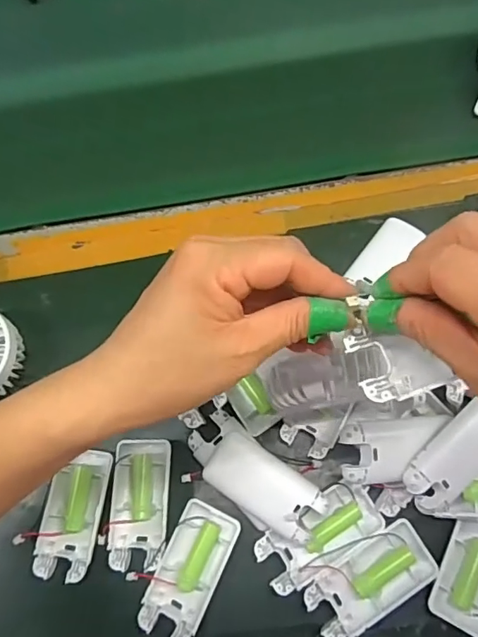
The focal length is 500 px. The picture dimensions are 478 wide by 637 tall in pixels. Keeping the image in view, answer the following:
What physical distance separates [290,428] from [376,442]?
0.252 feet

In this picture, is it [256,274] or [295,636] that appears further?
[295,636]

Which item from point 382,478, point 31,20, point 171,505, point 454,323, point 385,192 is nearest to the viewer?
point 454,323

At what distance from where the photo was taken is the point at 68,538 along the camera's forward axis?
0.414 m

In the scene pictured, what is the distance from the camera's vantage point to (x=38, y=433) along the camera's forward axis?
8.98 inches

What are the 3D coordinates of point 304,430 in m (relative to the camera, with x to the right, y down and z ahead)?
(0.055, 0.092, 0.413)

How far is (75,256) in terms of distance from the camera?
487 millimetres

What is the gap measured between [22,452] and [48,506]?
0.209m

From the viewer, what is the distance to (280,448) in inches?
16.34

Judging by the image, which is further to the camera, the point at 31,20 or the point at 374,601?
the point at 31,20

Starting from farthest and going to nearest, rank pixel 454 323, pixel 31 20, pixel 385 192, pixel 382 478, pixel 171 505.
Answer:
pixel 31 20, pixel 385 192, pixel 171 505, pixel 382 478, pixel 454 323

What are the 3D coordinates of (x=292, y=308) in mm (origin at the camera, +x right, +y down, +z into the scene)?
(25, -5, 233)

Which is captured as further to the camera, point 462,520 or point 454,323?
point 462,520

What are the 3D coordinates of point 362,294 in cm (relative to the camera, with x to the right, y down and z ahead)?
(6.1, -1.2, 24.2)

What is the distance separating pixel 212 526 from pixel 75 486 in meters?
0.116

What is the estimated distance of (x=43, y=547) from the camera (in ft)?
1.330

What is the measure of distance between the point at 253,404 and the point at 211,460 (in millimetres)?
56

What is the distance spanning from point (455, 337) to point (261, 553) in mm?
248

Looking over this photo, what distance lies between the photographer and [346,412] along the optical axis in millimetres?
406

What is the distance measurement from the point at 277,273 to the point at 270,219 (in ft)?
0.916

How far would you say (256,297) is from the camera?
240mm

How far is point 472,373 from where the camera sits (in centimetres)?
20.8

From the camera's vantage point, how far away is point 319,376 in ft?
1.074
